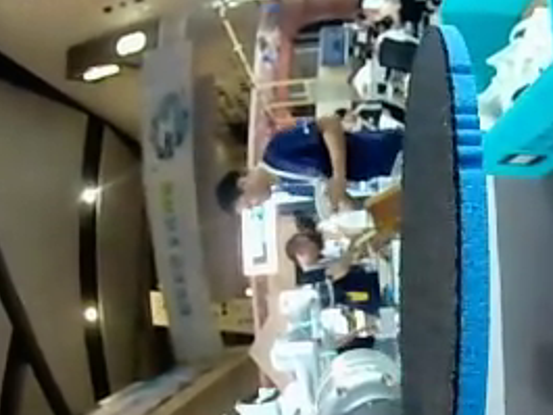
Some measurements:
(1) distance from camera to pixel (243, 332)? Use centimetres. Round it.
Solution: Maybe 716 cm.
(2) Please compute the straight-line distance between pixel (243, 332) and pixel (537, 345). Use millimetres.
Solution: Looks like 6904 mm.
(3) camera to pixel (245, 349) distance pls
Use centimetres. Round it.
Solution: About 720 cm.
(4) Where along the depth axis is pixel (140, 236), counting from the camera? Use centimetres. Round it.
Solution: Estimated at 763 cm.
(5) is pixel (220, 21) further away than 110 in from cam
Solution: Yes
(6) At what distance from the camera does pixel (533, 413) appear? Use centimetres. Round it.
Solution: It's about 57 cm away.
